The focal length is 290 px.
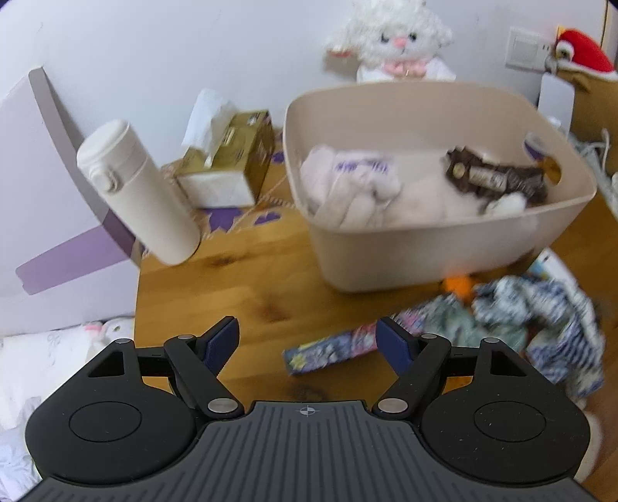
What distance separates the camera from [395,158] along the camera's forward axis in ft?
1.15

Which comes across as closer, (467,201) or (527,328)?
(527,328)

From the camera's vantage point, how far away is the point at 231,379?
0.824 ft

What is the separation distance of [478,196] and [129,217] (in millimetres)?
400

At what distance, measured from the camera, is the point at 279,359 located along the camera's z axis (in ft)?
0.84

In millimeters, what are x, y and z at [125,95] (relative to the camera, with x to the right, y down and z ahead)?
(-302, -259, 353)

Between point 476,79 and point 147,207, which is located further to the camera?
point 476,79

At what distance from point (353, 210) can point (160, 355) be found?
183 mm

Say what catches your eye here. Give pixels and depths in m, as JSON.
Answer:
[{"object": "white lamb plush", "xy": [398, 39], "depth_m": 0.262}, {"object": "tissue box", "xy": [228, 165], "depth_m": 0.317}, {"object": "beige plastic bin", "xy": [425, 247], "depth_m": 0.194}, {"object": "colourful flat box", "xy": [328, 351], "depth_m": 0.231}, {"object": "cream bottle", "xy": [139, 192], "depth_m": 0.239}]

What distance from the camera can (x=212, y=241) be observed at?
346 mm

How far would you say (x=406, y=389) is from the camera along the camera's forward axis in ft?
0.22

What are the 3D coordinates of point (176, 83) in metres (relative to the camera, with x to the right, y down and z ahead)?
(-0.205, -0.265, 0.359)

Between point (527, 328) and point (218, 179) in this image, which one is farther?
point (218, 179)

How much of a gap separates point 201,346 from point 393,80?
32.5 cm

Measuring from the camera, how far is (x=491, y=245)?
7.93 inches

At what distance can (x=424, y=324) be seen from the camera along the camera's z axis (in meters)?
0.21

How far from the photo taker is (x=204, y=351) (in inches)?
3.79

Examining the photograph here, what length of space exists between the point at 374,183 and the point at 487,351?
177 mm
